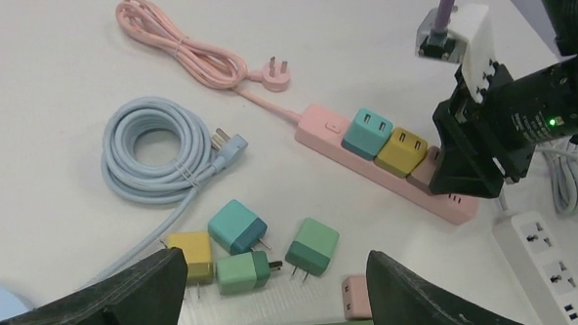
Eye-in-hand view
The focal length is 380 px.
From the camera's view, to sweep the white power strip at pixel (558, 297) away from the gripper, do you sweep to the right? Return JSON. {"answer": "yes"}
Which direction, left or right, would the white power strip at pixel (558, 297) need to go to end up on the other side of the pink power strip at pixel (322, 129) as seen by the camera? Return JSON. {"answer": "left"}
